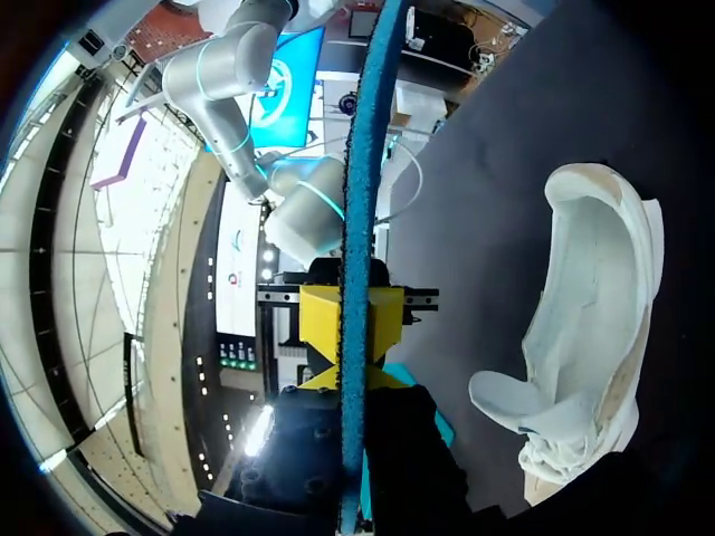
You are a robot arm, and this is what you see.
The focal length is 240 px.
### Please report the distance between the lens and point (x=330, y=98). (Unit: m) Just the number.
2.69

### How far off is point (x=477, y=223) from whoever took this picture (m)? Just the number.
0.36

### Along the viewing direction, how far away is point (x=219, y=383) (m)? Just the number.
5.35

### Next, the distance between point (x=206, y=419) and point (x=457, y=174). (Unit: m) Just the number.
7.47

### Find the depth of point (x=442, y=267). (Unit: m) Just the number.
0.48

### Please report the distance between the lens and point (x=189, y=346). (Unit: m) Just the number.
4.66

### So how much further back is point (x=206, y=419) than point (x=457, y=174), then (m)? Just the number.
4.28

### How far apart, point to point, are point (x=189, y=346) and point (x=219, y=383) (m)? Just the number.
1.48

